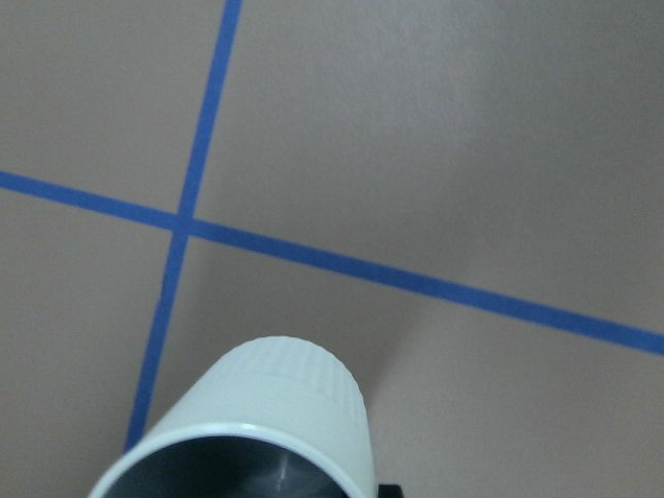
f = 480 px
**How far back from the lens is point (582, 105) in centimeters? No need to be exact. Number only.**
25

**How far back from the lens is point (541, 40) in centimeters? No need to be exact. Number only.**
25

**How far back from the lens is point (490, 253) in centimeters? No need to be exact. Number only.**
25

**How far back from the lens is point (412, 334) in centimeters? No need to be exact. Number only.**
26

